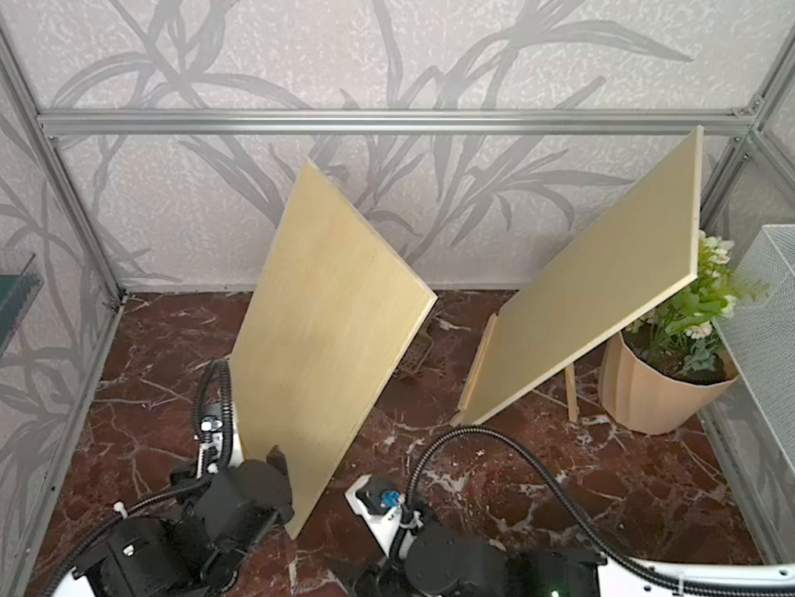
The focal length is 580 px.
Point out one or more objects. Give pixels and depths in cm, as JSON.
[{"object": "green white-flowered plant", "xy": [683, 335], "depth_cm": 94.2}, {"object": "beige ribbed flower pot", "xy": [638, 395], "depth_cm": 92.4}]
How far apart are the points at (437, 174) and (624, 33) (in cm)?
36.1
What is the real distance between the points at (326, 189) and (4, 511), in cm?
72.0
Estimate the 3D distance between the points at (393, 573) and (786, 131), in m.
0.924
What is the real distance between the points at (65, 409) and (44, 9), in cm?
67.0
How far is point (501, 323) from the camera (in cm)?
107.0
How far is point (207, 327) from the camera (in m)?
1.170
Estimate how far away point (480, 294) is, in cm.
122.3
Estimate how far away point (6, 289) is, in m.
0.725
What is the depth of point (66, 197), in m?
1.047
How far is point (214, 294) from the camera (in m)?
1.241
